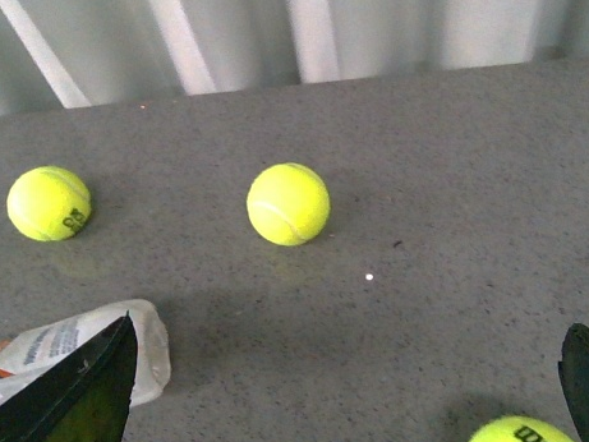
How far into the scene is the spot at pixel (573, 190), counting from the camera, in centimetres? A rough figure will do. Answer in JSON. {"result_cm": 43}
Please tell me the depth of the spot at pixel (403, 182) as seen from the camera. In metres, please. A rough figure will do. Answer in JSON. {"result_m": 0.46}
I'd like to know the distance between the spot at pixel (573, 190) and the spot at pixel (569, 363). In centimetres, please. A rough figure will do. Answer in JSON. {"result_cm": 38}
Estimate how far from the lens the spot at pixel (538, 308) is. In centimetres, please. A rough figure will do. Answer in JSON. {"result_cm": 37}
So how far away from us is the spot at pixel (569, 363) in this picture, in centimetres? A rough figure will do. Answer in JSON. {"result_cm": 10}
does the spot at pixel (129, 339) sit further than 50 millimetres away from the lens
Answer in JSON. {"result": true}
